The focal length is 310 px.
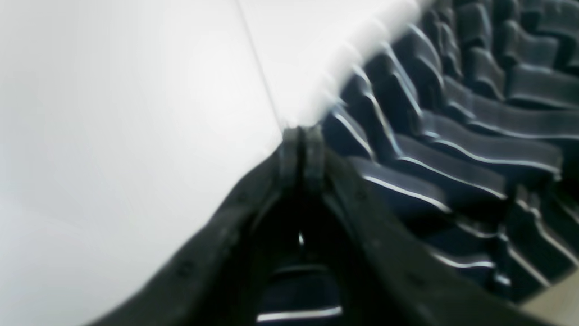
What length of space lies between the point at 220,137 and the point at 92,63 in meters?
0.11

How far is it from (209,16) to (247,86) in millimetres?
64

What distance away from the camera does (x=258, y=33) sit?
232mm

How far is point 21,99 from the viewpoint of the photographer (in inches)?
8.49

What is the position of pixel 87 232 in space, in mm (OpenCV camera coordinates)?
(-128, 44, 198)

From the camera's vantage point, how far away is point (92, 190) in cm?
20.4

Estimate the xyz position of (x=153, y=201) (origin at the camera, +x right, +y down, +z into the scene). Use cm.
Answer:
(-8.9, 2.5, 20.4)

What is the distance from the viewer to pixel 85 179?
206 mm

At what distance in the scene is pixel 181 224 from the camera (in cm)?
20.1

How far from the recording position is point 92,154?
8.24 inches

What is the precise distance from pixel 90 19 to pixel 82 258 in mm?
169

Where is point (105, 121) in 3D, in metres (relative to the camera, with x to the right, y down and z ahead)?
(-0.125, -0.028, 0.214)

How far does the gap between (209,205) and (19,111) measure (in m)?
0.14

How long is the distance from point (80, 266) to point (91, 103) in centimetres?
10.8

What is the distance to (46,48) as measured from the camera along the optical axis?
8.85 inches

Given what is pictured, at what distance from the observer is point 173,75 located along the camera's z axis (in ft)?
0.73

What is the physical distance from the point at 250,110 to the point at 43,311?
17.7 cm

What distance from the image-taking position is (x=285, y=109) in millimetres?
219
